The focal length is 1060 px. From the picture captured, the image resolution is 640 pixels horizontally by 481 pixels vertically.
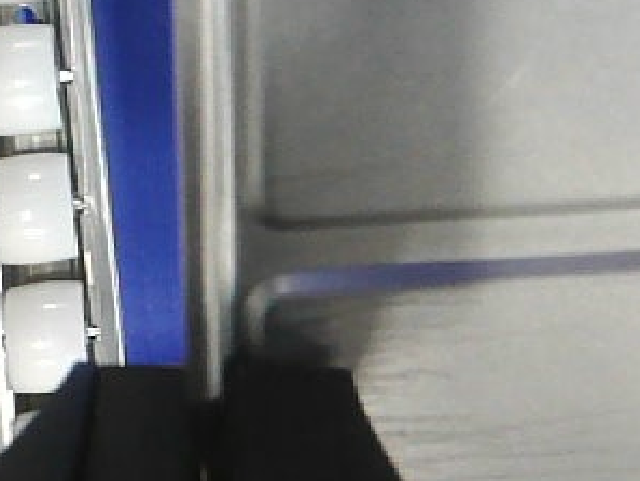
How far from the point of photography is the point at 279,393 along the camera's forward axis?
0.11 metres

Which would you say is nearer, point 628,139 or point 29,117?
point 628,139

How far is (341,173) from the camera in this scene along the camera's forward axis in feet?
0.38

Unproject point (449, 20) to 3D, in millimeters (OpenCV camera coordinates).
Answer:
(13, -23, 114)

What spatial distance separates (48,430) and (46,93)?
194 millimetres

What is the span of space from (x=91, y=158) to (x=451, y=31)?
18.5cm

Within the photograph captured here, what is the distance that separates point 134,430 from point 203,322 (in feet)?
0.05

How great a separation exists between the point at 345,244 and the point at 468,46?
2.5 centimetres

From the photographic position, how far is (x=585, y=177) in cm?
12.5

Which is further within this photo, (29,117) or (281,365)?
(29,117)

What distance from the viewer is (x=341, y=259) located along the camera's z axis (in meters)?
0.12

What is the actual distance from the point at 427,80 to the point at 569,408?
0.155 ft

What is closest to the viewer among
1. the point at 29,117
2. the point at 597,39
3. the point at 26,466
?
the point at 26,466

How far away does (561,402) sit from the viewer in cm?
13.7

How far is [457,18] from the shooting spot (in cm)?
11.4

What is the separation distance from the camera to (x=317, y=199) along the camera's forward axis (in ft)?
0.38

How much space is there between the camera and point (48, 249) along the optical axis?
282 millimetres

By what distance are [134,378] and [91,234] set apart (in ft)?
0.60

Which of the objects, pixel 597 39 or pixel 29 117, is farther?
pixel 29 117

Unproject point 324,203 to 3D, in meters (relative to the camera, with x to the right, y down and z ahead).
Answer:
(0.000, -0.004, 0.117)

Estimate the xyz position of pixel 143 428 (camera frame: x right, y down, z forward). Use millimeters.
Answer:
(-17, 18, 102)

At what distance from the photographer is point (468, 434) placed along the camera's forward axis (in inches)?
5.32

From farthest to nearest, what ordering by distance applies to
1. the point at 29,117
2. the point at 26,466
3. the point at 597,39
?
the point at 29,117
the point at 597,39
the point at 26,466
